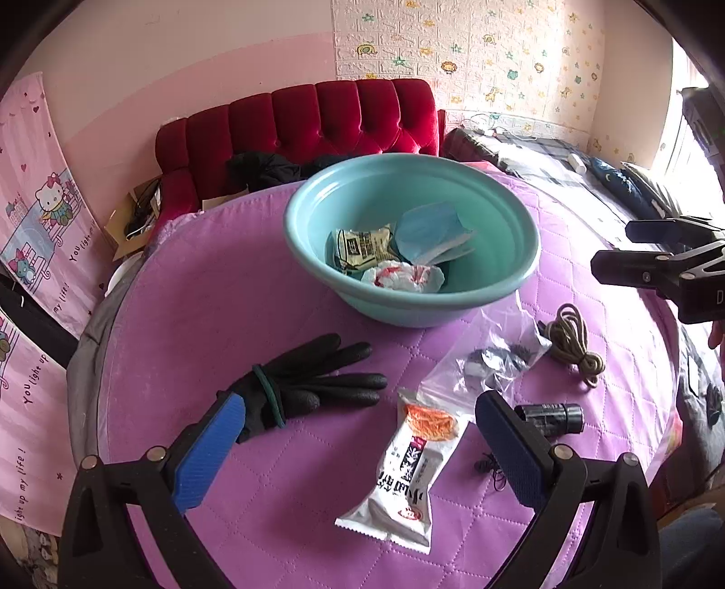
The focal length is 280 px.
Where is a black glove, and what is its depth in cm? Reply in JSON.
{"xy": [277, 391], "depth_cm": 21.5}
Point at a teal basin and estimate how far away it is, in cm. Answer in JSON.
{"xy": [361, 193], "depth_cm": 35.5}
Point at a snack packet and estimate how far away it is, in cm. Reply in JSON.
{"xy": [396, 510], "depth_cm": 16.1}
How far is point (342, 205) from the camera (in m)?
0.34
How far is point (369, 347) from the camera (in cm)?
25.6
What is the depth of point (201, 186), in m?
0.93
